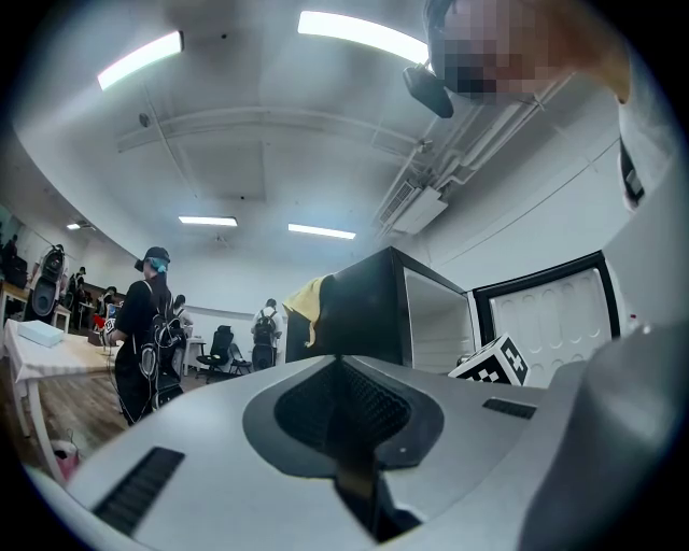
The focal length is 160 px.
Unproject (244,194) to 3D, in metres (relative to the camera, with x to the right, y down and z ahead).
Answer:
(-1.939, -1.591, 2.690)

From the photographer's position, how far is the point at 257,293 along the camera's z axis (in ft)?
11.978

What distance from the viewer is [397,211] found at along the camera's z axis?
2.491 m

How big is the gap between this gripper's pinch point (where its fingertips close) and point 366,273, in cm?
12.3

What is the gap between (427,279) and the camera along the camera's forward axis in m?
0.246

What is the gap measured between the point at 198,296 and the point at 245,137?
11.856 feet

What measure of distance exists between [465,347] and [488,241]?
2175mm

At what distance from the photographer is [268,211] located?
316.1 centimetres

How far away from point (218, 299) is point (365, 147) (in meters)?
4.322

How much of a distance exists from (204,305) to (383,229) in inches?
178.47

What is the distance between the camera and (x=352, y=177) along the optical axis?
2.509 meters

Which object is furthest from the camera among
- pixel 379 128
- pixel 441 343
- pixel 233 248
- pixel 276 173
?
pixel 233 248

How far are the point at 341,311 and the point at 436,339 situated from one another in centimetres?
39.4

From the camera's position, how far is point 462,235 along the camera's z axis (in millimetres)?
2161

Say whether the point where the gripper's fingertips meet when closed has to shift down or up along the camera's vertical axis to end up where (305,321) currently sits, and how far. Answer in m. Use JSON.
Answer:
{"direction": "down", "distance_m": 0.042}

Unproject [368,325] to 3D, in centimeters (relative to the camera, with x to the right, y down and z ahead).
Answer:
(3.0, 6.2, 19.5)

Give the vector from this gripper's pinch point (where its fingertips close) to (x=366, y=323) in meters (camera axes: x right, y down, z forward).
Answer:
(0.020, 0.007, 0.088)

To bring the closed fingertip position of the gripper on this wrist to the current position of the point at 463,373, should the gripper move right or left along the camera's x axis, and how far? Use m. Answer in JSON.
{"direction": "right", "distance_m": 0.124}

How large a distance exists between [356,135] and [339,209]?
1.532 meters

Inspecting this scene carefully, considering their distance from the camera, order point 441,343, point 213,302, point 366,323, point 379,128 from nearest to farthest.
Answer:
point 366,323 < point 441,343 < point 379,128 < point 213,302

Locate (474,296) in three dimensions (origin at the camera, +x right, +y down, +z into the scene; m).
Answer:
(0.378, 0.061, 0.397)

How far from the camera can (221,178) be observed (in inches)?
89.03

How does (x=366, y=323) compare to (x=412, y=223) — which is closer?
(x=366, y=323)

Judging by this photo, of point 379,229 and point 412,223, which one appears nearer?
point 412,223

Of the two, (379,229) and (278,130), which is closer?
(278,130)

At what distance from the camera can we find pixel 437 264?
2.660 meters

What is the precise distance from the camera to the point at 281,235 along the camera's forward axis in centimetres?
393.3
